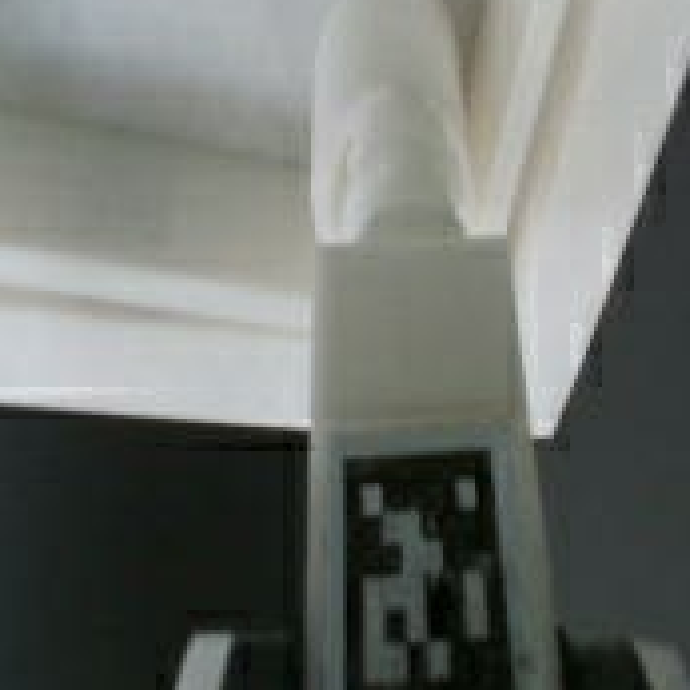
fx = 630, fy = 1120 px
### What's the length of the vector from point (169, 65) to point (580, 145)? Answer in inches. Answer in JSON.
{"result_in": 3.4}

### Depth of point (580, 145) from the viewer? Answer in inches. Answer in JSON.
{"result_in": 4.9}

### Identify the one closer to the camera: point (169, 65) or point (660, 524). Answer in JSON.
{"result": "point (169, 65)"}

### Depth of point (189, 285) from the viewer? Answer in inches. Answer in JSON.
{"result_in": 5.4}

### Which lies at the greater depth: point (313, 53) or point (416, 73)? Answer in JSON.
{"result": "point (313, 53)"}

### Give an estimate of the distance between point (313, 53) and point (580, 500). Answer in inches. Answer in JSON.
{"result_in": 5.8}

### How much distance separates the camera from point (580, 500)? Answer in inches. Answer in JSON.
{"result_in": 9.0}

